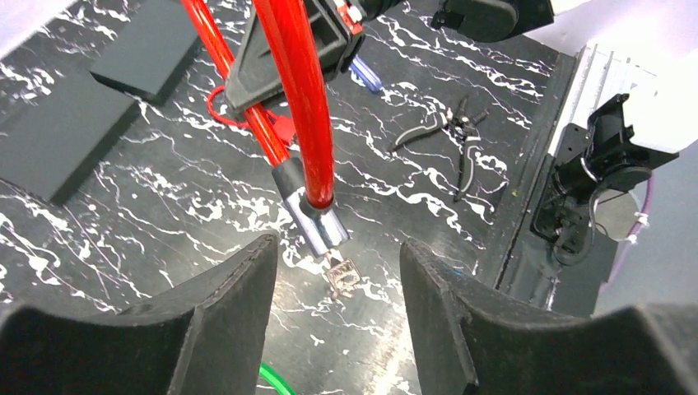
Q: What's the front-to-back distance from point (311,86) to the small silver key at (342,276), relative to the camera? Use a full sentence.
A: Compared with point (311,86), the small silver key at (342,276) is farther from the lens by 32.0 centimeters.
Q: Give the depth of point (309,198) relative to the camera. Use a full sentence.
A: From the viewpoint of this photo, point (309,198) is 17.4 centimeters away.
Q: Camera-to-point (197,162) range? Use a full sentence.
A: Point (197,162) sits 46.2 centimeters from the camera.
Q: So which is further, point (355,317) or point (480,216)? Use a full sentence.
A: Comparing point (355,317) with point (480,216), the object at greater depth is point (480,216).
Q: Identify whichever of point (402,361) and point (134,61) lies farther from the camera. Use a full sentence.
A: Of the two, point (402,361) and point (134,61), the farther is point (134,61).
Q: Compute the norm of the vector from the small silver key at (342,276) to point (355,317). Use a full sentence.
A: The Euclidean distance from the small silver key at (342,276) to point (355,317) measures 5.0 centimeters.
